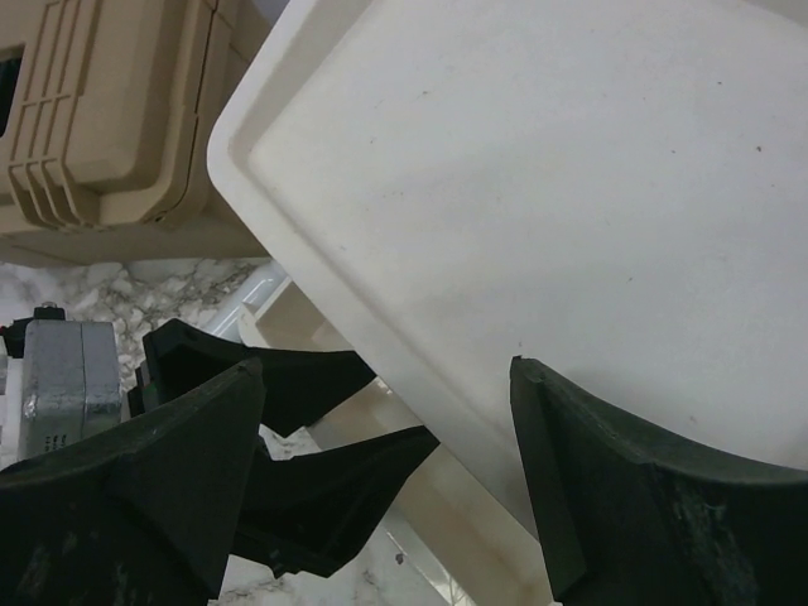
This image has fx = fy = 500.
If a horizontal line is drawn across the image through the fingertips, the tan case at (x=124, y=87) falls above it.
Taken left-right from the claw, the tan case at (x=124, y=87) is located 18 cm left.
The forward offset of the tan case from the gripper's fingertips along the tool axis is 24 cm.
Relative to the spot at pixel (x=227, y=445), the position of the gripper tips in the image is higher.
